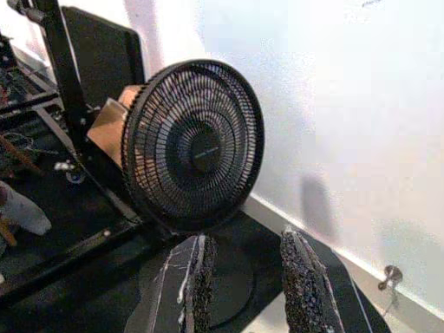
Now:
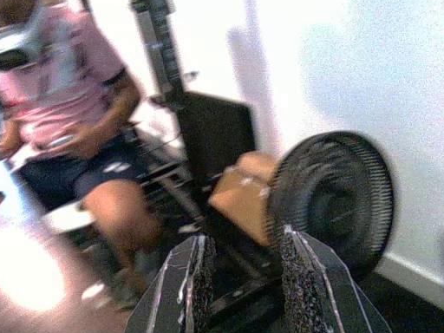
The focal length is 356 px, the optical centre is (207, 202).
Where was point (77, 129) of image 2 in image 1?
out of view
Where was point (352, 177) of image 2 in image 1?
[220, 112]
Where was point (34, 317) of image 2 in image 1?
out of view
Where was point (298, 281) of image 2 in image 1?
on the gripper
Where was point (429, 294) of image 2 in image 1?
hidden
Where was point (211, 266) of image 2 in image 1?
on the gripper
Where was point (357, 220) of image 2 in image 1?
[223, 158]
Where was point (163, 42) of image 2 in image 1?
out of view
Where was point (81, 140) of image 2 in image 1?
out of view
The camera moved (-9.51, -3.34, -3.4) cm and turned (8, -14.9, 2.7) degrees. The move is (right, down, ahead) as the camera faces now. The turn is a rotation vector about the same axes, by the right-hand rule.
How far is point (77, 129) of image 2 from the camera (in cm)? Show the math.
Match in image 1: out of view, so can't triangulate
Estimated depth ≈ 104.6 cm
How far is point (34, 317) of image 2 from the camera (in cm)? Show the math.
Match in image 1: out of view, so can't triangulate
Estimated depth ≈ 31.3 cm
